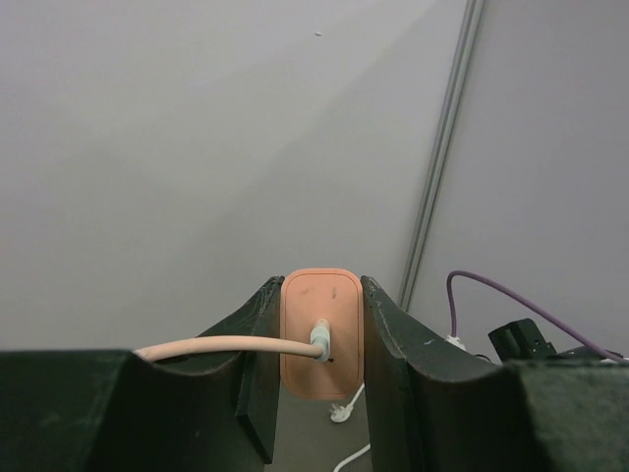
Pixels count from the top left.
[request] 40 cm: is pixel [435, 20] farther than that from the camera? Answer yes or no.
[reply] yes
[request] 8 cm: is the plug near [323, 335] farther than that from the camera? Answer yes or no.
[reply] yes
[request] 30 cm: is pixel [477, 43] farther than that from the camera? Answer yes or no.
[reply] yes
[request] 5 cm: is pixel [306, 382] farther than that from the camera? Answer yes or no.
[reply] yes
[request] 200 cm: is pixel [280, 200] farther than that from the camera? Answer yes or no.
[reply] no
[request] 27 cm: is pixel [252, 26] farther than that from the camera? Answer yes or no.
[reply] yes
